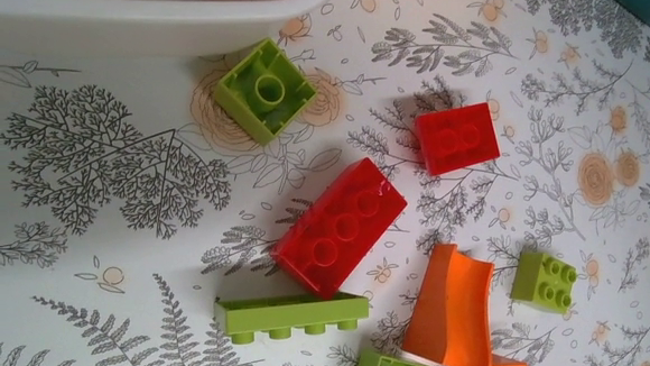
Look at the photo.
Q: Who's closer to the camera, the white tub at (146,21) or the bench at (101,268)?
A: The white tub.
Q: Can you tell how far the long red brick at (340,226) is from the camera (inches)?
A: ~8.0 in.
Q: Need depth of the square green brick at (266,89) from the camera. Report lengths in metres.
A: ~0.193 m.
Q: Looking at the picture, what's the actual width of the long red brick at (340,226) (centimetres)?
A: ~3.4 cm.
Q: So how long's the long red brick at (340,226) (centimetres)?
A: ~6.5 cm.
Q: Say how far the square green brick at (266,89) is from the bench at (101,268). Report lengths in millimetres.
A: ~103 mm.
